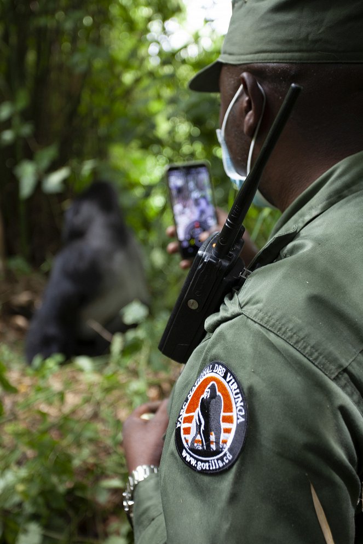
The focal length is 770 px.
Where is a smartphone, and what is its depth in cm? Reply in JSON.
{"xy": [190, 203], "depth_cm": 103.1}
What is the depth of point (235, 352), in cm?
64.1
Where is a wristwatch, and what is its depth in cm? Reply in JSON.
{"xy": [133, 484], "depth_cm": 79.8}
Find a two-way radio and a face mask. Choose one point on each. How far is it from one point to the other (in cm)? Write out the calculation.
Two-way radio: pixel (218, 258), depth ≈ 70.1 cm
Face mask: pixel (226, 155), depth ≈ 84.2 cm
Difference in the image plane ≈ 11.7 cm
Depth difference = 84.2 − 70.1 = 14.1 cm
Straight-line distance = √(difference in the image plane² + depth difference²) = √(11.7² + 14.1²) = 18.3 cm
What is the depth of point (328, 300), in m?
0.64
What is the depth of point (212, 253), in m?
0.70
